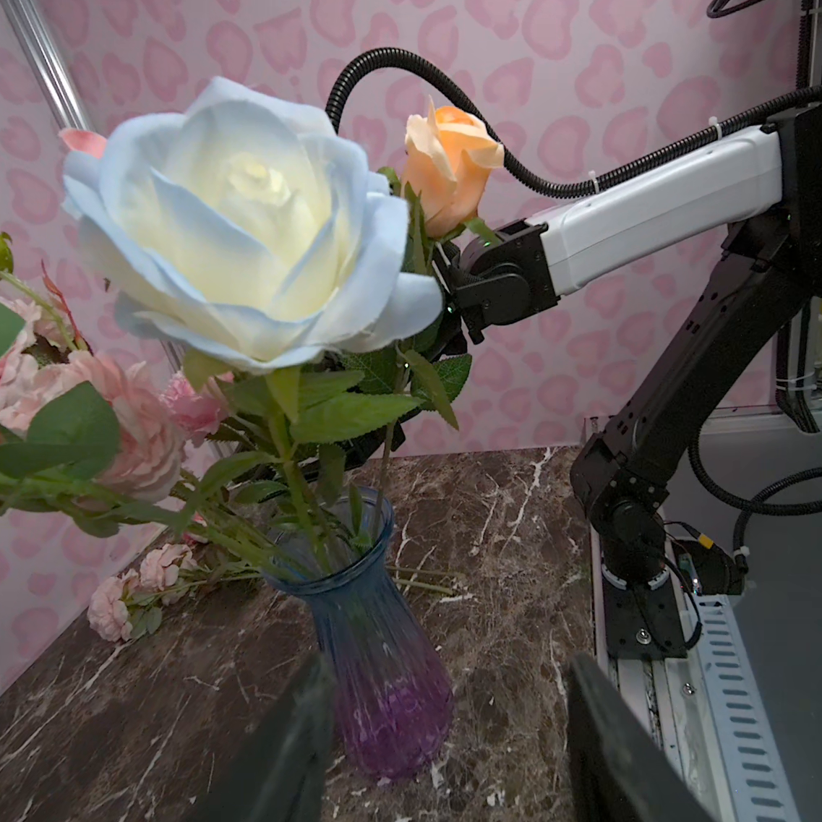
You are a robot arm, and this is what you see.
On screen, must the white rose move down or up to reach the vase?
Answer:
Down.
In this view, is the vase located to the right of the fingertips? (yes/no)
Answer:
No.
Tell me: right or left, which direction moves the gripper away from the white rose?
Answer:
Right.
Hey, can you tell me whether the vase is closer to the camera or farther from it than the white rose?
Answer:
Farther.
